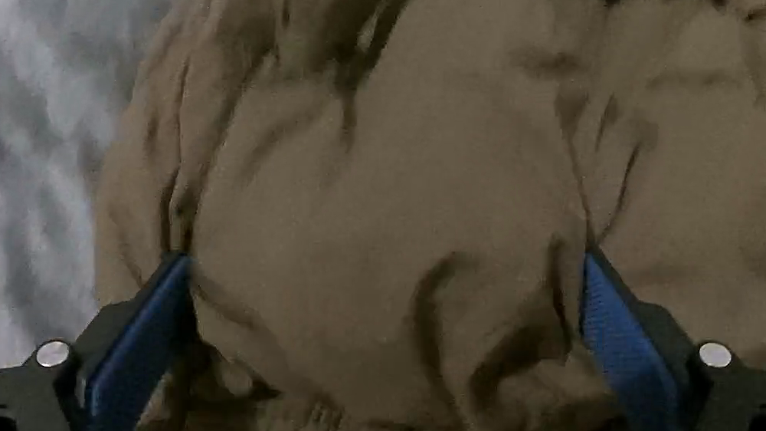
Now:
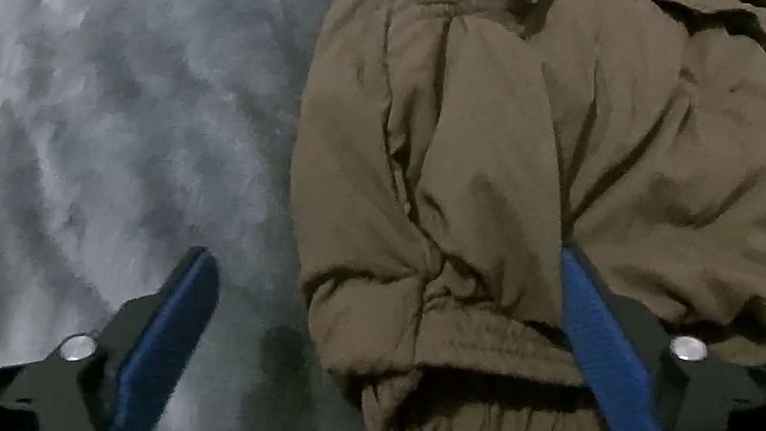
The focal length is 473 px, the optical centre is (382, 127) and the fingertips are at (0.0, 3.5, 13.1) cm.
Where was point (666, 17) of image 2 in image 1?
out of view
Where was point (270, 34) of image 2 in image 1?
[114, 72]
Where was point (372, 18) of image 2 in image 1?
[176, 62]
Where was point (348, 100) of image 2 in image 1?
[135, 165]
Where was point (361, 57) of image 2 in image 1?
[156, 113]
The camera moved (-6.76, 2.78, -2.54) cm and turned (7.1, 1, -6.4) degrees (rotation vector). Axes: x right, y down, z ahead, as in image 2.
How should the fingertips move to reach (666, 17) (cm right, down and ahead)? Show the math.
Same point in image 1: out of view, so can't triangulate
Depth ≈ 20.6 cm
Right of the camera ≈ 14.5 cm
Down from the camera ≈ -5.6 cm
From the fingertips = (right, down, depth) - fingertips = (14.5, -5.6, 20.6) - (0.0, 3.5, 13.1) = (14.5, -9.1, 7.5) cm
Would closing now pinch that exact spot? no
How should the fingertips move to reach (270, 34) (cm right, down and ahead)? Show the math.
Same point in image 1: (114, 72)
Lens distortion: too large to triangulate
Depth ≈ 20.8 cm
Right of the camera ≈ -5.1 cm
Down from the camera ≈ -4.2 cm
From the fingertips = (right, down, depth) - fingertips = (-5.1, -4.2, 20.8) - (0.0, 3.5, 13.1) = (-5.1, -7.7, 7.7) cm
Would closing now pinch that exact spot? no
